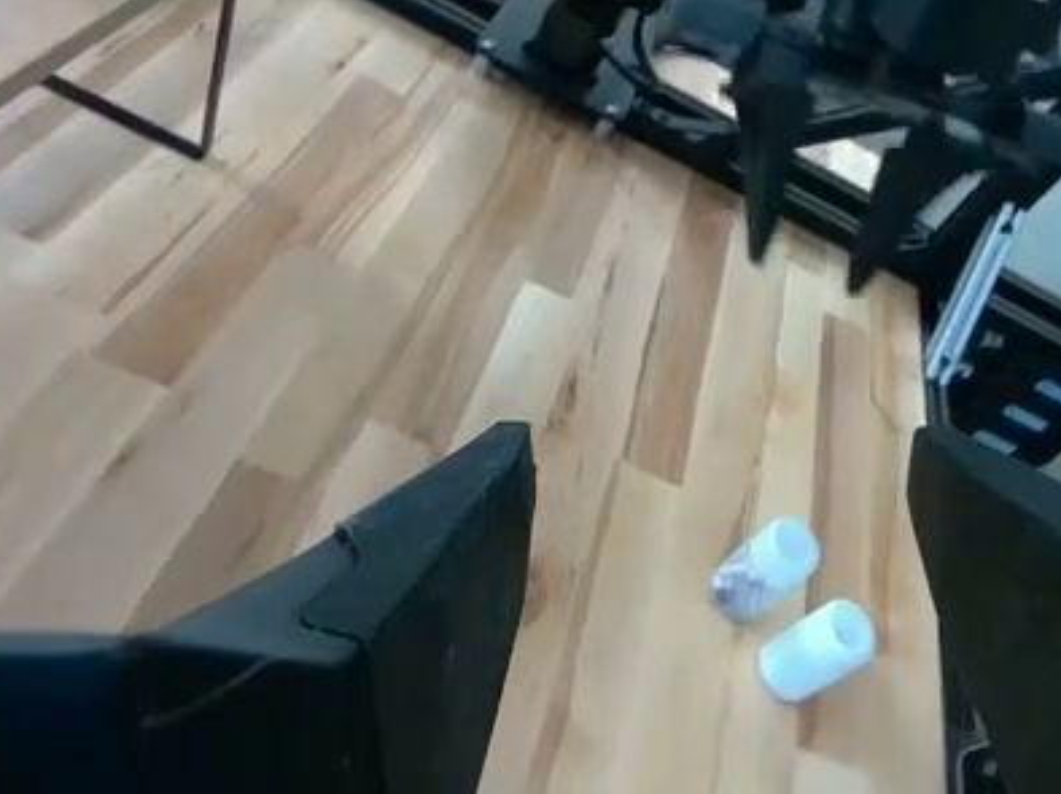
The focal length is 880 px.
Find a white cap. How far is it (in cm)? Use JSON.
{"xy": [825, 647], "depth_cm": 42.2}
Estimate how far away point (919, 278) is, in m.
0.76
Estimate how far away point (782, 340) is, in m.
0.64
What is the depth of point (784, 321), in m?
0.66
